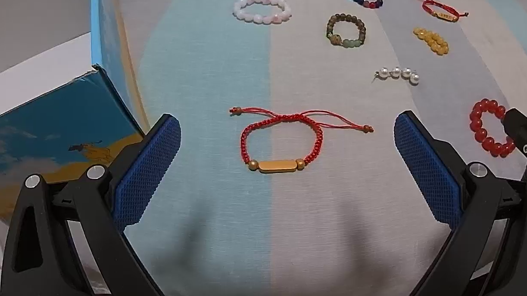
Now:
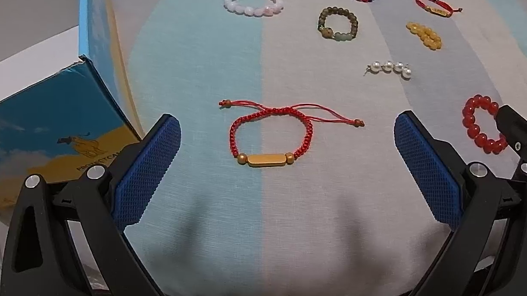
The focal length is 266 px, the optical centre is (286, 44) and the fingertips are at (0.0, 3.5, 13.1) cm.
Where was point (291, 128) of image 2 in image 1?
[302, 134]
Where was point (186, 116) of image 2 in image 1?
[193, 122]
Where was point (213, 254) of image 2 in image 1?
[222, 259]
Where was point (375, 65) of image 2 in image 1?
[384, 71]
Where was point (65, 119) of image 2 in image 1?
[77, 127]
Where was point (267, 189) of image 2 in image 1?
[276, 195]
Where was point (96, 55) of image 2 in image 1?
[108, 64]
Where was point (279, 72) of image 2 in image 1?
[285, 79]
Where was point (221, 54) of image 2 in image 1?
[229, 61]
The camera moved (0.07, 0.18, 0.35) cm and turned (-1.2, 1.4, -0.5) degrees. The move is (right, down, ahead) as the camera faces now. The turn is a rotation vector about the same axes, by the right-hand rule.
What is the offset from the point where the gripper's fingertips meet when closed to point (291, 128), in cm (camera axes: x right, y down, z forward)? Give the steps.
Match in image 1: (302, 134)
Lens distortion: small
With the camera's turn undone = (302, 134) rotated by (1.2, -1.4, 0.5) degrees = (295, 128)
Disparity in x = 295 - 291 = 4 px, too small to triangulate
Estimated depth ~ 21.5 cm
Right of the camera ~ 0.4 cm
Down from the camera ~ 7.0 cm
Offset = (right, down, depth) - fingertips = (0.4, 7.0, 21.5) - (0.0, 3.5, 13.1) = (0.4, 3.5, 8.4) cm
Would the fingertips close on that exact spot? no
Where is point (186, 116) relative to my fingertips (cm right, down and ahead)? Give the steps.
Match in image 1: (193, 122)
Lens distortion: small
With the camera's turn undone = (193, 122) rotated by (1.2, -1.4, 0.5) degrees = (186, 116)
Disparity in x = 186 - 186 = 0 px, too small to triangulate
Estimated depth ~ 21.4 cm
Right of the camera ~ -8.8 cm
Down from the camera ~ 6.3 cm
Offset = (right, down, depth) - fingertips = (-8.8, 6.3, 21.4) - (0.0, 3.5, 13.1) = (-8.8, 2.8, 8.3) cm
Would the fingertips close on that exact spot? no
